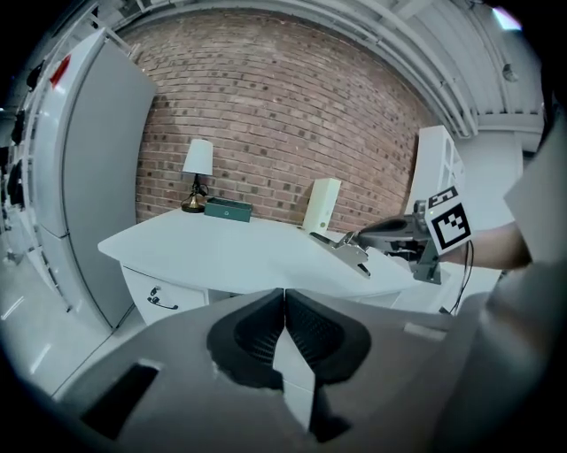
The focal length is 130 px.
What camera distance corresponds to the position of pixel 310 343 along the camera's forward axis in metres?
0.073

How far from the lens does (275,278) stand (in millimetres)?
335

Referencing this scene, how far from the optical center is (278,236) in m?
0.619

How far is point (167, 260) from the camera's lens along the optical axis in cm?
26.9

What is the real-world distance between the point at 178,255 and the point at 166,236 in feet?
0.411

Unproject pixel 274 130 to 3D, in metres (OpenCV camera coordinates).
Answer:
(-0.057, -0.566, 0.700)

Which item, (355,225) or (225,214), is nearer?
(225,214)

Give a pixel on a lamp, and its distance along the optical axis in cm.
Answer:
[198,168], 57.2 cm

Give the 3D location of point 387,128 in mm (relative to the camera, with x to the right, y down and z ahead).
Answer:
(863, -803, 800)

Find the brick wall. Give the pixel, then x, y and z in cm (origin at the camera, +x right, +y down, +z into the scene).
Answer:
(292, 105), at (5.6, -74.2, 66.6)

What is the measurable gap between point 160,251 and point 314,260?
1.616 feet

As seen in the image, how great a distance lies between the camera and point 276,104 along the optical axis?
0.650 meters

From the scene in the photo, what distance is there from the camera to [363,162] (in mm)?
855

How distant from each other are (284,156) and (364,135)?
0.640 meters

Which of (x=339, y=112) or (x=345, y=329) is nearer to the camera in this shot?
(x=345, y=329)

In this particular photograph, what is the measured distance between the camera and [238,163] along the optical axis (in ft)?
2.376

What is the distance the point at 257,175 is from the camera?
2.511 ft

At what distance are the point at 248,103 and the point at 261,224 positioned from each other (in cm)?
74.0

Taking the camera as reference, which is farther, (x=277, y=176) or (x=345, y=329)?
(x=277, y=176)
